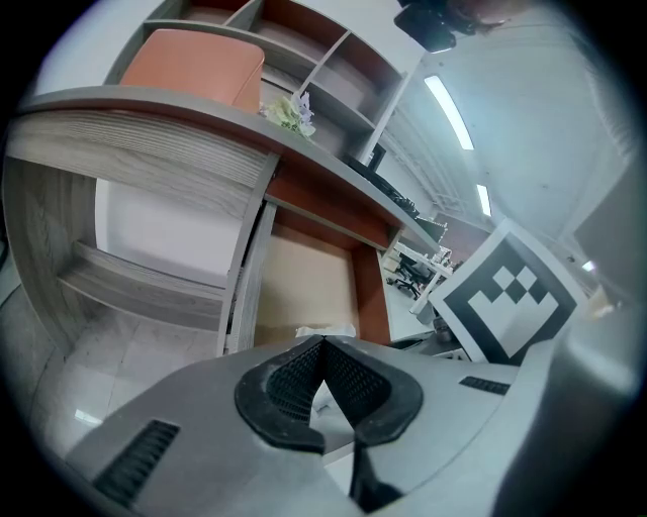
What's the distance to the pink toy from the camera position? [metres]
I can't see the pink toy here.
I need to know if the spot at [417, 138] is closer than 3.8 metres to the camera.
Yes
How far apart, point to point, are the drawer located at [302, 283] and the spot at [446, 352]? [metres]
~0.174 metres
